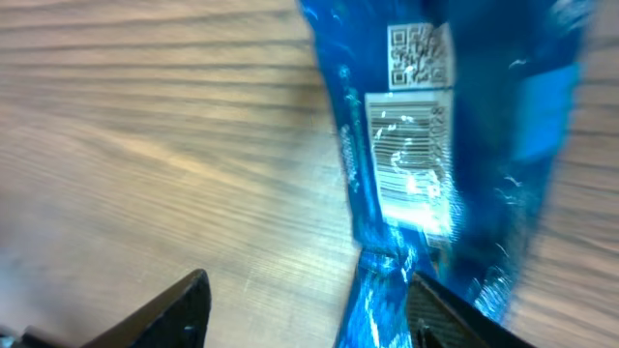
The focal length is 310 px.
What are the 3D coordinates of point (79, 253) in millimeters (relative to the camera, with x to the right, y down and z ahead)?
(-171, 61, 235)

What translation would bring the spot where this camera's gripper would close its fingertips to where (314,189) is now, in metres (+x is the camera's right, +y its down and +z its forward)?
(0.003, -0.028, 0.030)

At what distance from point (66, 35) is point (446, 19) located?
0.14m

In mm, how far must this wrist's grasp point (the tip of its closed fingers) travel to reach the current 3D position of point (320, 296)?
73

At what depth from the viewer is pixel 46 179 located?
0.19 meters

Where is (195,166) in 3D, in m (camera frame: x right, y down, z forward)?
(-0.049, -0.003, 0.140)

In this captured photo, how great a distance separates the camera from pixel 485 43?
77 mm

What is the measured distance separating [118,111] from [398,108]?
0.12 meters

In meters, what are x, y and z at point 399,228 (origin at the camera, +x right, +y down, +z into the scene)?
(0.034, 0.020, 0.113)

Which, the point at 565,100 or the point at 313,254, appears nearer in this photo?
the point at 565,100

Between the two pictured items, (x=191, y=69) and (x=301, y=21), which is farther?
(x=191, y=69)

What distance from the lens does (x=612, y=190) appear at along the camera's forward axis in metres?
0.09

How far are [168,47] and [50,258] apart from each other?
251mm

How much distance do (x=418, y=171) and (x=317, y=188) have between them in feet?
0.13

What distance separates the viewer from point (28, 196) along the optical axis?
21.2 cm

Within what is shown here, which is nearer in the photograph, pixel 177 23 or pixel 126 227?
pixel 177 23

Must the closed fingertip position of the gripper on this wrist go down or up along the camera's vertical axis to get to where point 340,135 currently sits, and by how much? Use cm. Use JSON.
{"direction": "up", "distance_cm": 4.7}

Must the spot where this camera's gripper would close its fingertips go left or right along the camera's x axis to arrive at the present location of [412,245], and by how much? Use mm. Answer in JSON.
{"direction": "right", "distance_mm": 39}

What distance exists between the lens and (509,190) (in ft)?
0.32

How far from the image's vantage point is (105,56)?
123 mm

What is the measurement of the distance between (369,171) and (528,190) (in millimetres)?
48

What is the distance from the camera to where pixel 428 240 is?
11.2 cm

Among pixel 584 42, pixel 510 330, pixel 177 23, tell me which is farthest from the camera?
pixel 510 330

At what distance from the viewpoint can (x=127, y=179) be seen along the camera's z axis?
0.16 meters

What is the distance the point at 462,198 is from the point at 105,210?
19.2 cm

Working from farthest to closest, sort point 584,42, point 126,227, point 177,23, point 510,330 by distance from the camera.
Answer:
point 126,227, point 510,330, point 177,23, point 584,42

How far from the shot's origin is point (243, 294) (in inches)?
7.32
